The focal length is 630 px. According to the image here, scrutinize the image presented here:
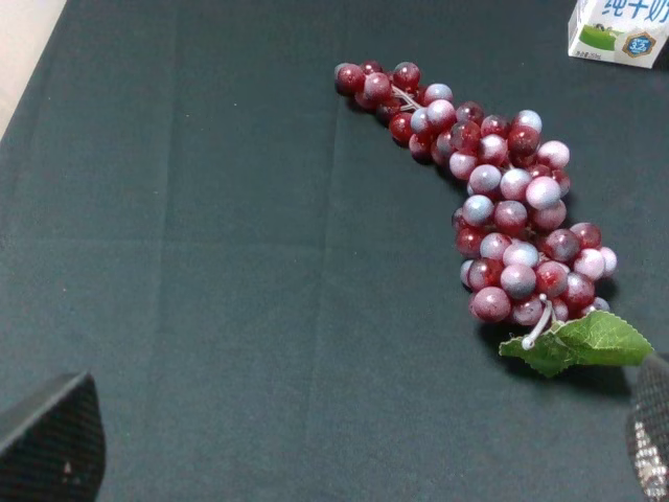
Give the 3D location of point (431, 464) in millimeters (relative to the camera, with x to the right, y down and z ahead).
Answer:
(48, 111, 337)

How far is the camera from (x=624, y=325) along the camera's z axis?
31.9cm

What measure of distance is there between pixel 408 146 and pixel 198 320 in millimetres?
188

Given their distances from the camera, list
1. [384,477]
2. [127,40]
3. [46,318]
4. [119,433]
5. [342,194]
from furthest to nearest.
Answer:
[127,40], [342,194], [46,318], [384,477], [119,433]

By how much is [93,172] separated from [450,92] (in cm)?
24.9

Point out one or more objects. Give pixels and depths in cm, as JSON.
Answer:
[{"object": "grapes", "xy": [502, 214], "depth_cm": 36.5}]

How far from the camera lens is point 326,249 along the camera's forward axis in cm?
40.2

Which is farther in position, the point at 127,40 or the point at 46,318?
the point at 127,40

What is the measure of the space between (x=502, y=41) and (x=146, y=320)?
0.344 m

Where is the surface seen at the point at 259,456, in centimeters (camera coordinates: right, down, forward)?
(-4.3, 10.7, 33.7)

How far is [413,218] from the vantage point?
16.39 inches

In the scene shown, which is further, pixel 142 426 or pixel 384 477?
pixel 384 477

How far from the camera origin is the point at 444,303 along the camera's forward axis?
15.17 inches

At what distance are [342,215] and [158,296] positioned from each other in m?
0.126

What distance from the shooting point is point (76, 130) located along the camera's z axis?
445 mm

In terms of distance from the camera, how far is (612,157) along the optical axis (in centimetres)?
44.8

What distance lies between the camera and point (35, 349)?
0.363 meters

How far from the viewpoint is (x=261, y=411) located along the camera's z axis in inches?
13.74
